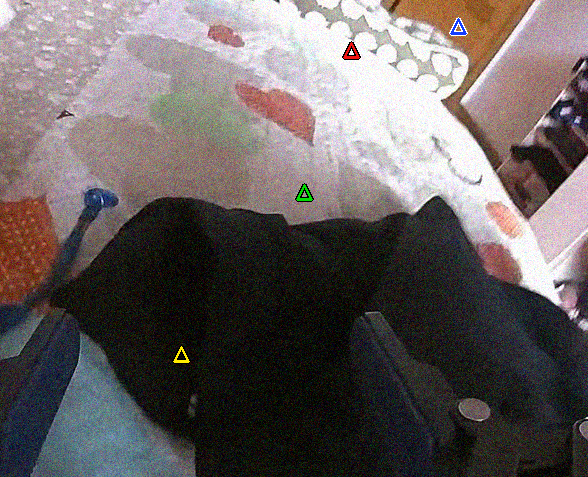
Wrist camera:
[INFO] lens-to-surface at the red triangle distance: 715 millimetres
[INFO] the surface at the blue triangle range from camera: 2790 millimetres
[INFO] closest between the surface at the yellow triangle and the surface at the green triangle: the surface at the yellow triangle
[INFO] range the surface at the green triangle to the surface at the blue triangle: 3060 millimetres
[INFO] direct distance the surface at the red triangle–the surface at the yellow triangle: 662 millimetres
